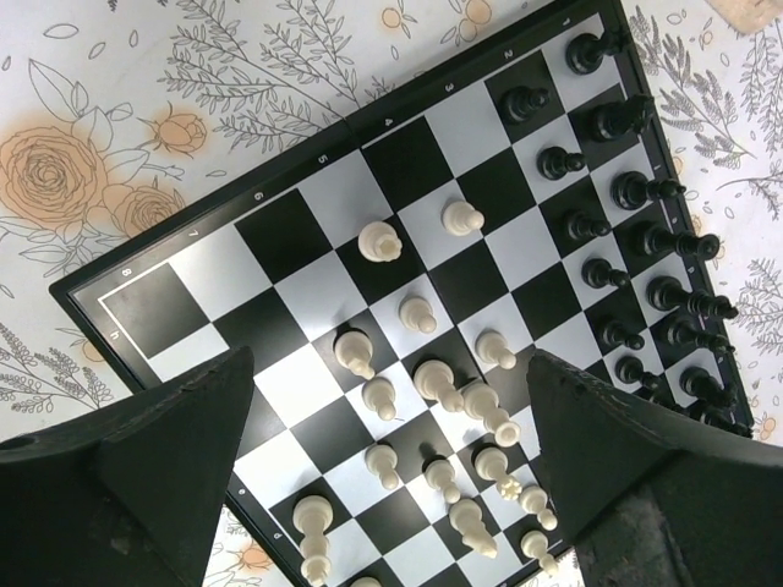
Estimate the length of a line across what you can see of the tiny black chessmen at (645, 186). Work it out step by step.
Physical span ≈ 2.9 cm
Edges: (612, 196), (670, 179)
Span in pixels = √((670 − 612)² + (196 − 179)²) = 60 px
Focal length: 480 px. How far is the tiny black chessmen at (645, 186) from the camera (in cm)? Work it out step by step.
Depth = focal length × physical span / span in pixels = 480 × 2.9 / 60 = 23.2 cm
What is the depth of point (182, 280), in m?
0.203
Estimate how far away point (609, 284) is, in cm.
23.3
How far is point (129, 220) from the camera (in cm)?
20.8
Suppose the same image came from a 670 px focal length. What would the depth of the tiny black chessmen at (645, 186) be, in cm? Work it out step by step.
Depth = focal length × physical span / span in pixels = 670 × 2.9 / 60 = 32.4 cm
